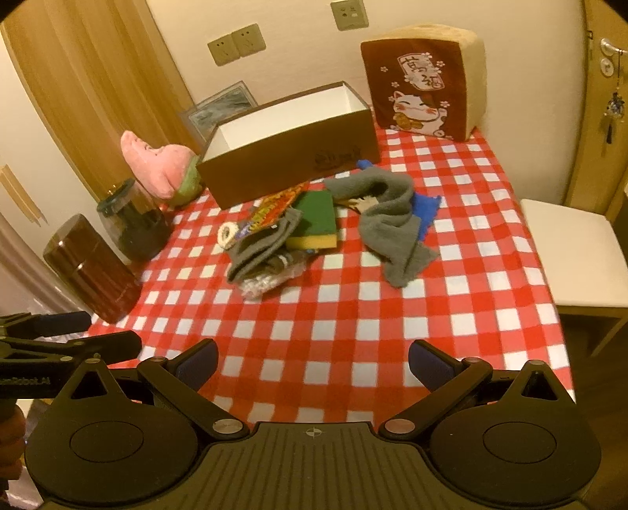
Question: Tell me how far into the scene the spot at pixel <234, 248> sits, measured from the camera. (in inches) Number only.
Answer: 18.6

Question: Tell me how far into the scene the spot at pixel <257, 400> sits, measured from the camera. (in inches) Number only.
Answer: 12.0

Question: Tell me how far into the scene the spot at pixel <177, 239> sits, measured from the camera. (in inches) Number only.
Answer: 22.6

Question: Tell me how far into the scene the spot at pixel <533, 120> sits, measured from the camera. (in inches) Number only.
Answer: 25.1

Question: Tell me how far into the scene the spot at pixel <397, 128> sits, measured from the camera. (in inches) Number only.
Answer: 23.6

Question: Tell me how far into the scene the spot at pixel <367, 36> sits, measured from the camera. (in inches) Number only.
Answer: 23.4

